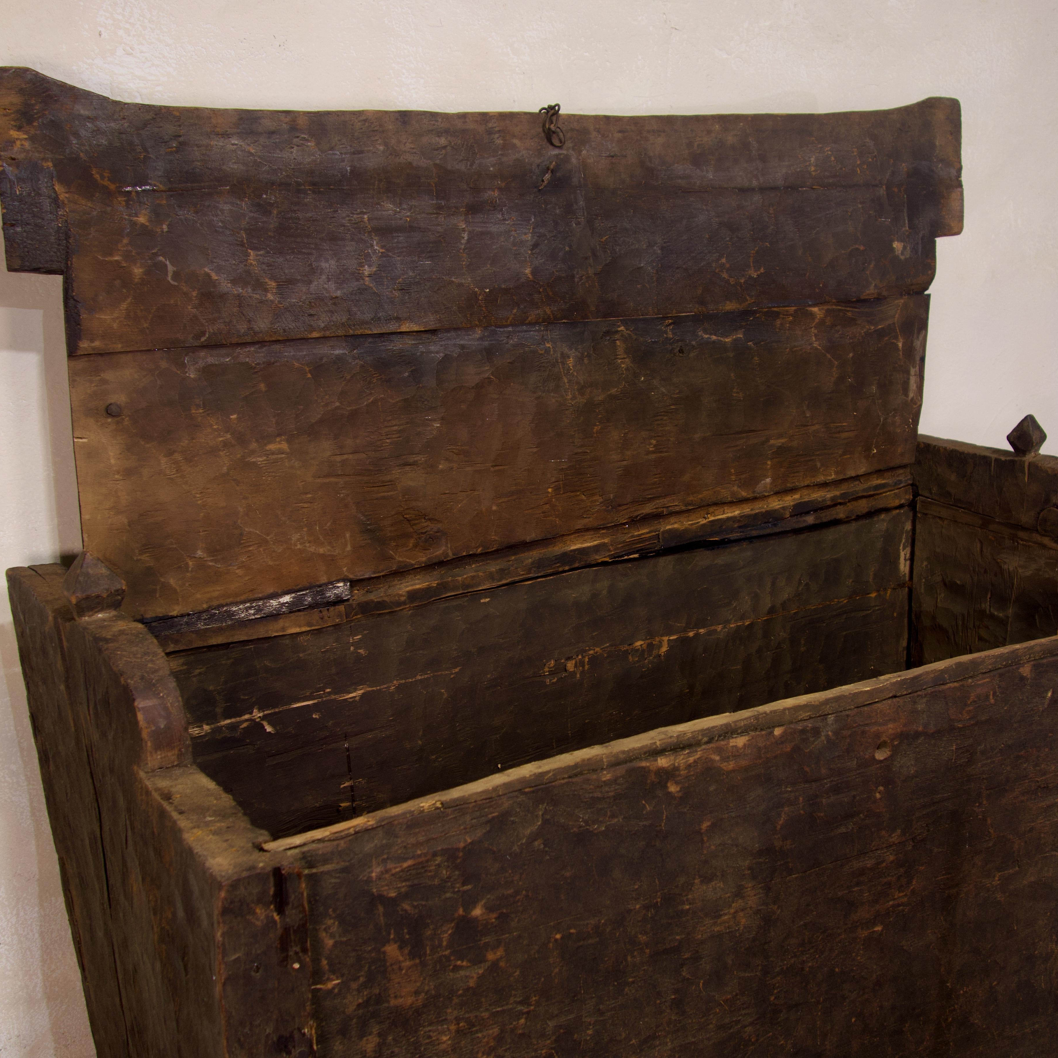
How long is the dark wood plank at column 454, row 211, measured along its longest visible side?

That's around 1.14 m.

what is distance of the dark wood plank at column 454, row 211 to the camera

Around 1.92 m.

